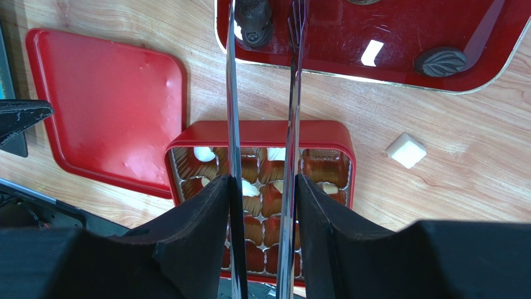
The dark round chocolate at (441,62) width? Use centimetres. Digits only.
2
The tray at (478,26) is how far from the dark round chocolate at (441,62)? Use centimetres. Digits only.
4
